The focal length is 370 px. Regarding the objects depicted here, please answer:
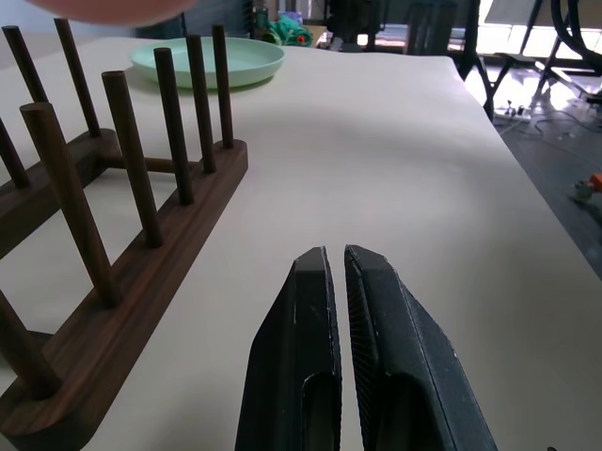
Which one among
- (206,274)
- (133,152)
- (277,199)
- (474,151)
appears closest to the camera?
(133,152)

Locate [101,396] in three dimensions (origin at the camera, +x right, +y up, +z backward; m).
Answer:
(-0.074, -0.062, -0.134)

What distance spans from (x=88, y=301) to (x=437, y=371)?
14.8 centimetres

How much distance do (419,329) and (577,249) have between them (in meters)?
0.217

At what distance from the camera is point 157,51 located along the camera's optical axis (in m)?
0.167

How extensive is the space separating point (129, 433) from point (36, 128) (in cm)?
10.9

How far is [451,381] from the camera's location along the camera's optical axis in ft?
0.199

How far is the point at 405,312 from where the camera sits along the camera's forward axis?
70 mm

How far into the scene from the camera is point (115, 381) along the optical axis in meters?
0.142

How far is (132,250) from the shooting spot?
7.16 inches

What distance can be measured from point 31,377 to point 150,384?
42 millimetres

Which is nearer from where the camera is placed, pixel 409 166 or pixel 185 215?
pixel 185 215

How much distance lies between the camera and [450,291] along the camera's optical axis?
0.193 m

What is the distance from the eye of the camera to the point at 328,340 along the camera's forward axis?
0.065 m

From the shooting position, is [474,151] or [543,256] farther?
[474,151]

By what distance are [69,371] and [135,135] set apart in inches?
3.77

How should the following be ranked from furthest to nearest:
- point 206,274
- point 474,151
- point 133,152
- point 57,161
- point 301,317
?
point 474,151 > point 206,274 > point 133,152 > point 57,161 > point 301,317

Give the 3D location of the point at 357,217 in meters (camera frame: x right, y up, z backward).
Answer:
(0.037, 0.007, -0.243)

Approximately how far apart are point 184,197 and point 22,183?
0.109m

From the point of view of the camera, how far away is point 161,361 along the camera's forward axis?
155mm

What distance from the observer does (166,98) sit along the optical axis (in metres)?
0.180

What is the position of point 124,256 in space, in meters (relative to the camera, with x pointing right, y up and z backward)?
(-0.086, -0.014, -0.178)
